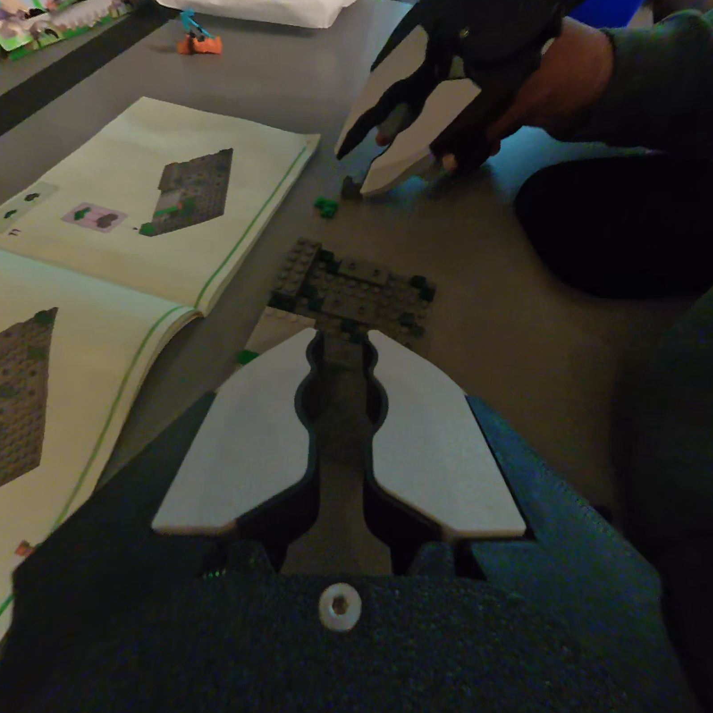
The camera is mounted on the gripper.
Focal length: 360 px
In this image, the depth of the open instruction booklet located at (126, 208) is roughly twenty-six centimetres.
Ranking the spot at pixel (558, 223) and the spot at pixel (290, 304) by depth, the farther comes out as the spot at pixel (558, 223).
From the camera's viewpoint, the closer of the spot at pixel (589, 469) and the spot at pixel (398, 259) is the spot at pixel (589, 469).
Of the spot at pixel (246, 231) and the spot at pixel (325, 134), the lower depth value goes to the spot at pixel (246, 231).
